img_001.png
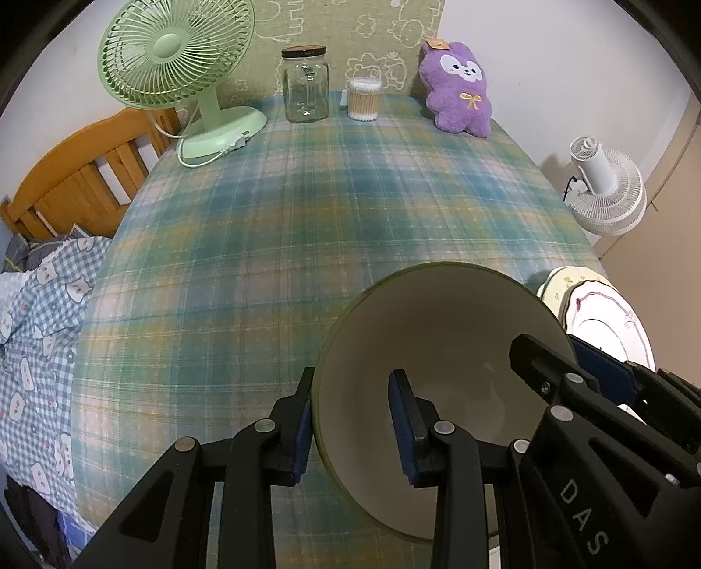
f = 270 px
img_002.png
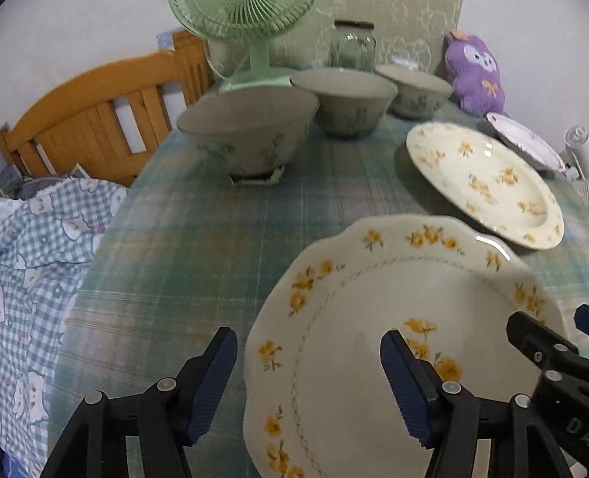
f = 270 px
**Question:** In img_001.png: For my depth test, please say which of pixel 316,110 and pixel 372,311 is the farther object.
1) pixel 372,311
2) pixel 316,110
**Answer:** 2

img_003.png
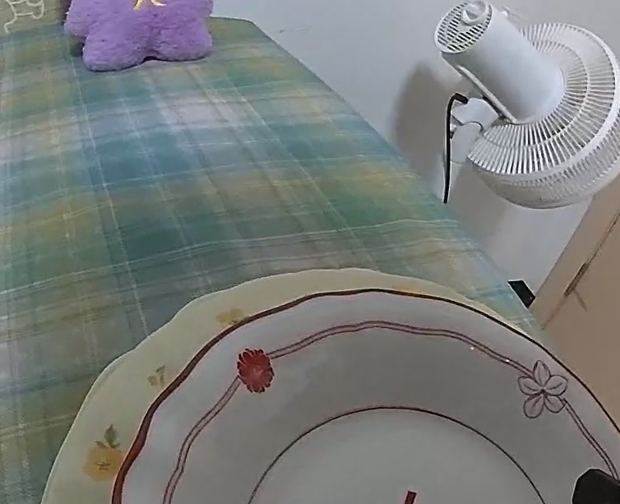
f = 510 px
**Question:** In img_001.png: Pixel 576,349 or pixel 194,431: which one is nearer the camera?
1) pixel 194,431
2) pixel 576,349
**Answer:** 2

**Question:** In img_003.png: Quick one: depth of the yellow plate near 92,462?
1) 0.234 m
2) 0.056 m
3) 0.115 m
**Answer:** 3

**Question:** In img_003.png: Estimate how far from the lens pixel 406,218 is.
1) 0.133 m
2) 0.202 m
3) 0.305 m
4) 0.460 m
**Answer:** 3

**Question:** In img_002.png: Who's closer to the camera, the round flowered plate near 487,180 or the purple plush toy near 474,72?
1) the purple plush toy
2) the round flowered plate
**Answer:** 2

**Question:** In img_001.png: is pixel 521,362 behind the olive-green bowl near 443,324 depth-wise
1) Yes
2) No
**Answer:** 2

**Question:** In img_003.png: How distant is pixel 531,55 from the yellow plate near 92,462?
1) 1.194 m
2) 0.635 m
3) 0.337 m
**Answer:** 2

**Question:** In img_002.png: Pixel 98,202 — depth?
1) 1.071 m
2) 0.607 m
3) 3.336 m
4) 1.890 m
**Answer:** 2

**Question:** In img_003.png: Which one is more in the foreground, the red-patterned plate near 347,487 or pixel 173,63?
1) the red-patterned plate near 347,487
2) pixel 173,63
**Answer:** 1

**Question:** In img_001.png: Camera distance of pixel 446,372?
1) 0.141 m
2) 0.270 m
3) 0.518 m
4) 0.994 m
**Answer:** 1

